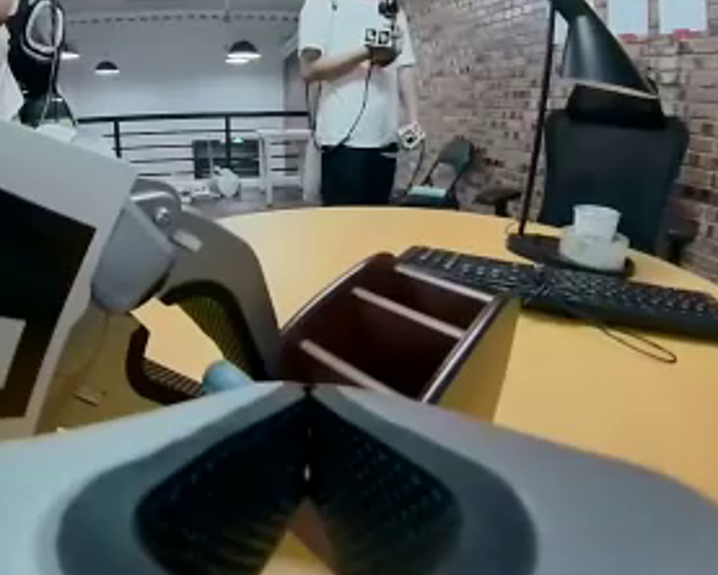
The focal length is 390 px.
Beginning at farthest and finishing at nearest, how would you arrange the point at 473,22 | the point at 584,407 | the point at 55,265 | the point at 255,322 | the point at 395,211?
the point at 473,22 > the point at 395,211 > the point at 584,407 > the point at 255,322 > the point at 55,265

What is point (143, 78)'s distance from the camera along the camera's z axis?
375.6 cm

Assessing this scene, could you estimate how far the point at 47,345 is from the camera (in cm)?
8.0

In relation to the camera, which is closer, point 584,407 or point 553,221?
point 584,407

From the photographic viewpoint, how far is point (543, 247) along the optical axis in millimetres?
651

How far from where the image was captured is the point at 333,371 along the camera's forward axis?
22.8 cm

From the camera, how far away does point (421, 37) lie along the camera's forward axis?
2.848 meters

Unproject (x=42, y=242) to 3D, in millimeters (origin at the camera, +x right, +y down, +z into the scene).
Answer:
(-69, -7, 70)

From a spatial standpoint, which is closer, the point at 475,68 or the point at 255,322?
the point at 255,322

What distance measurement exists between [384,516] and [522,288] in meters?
0.426

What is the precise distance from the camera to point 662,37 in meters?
1.186

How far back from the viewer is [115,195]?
0.275 ft

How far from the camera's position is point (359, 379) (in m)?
0.216

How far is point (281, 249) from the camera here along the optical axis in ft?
2.136

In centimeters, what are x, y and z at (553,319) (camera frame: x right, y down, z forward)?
(23.4, 4.5, 46.6)

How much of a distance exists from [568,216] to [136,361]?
149.5cm

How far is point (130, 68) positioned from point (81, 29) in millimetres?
819

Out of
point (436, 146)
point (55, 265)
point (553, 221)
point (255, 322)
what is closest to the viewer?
point (55, 265)

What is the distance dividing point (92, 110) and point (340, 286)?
5152 millimetres

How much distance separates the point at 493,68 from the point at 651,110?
1.360m

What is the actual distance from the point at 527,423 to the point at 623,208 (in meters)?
1.258

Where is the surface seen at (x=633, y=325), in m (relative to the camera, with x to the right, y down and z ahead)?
(0.325, 0.057, 0.434)

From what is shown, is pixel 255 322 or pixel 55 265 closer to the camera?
pixel 55 265
